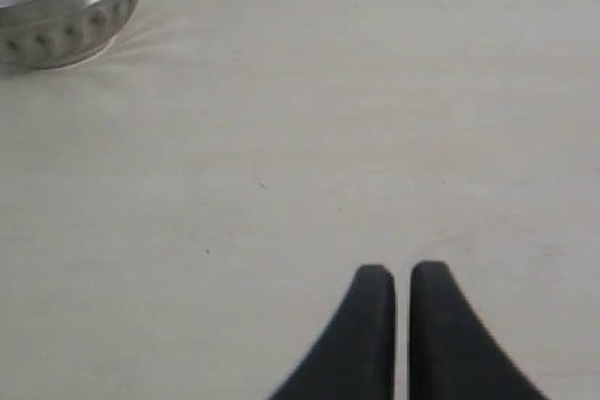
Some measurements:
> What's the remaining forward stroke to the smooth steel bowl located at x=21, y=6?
The smooth steel bowl located at x=21, y=6: 31.8 centimetres.
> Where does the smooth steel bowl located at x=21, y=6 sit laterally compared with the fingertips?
21.9 centimetres to the left or so.
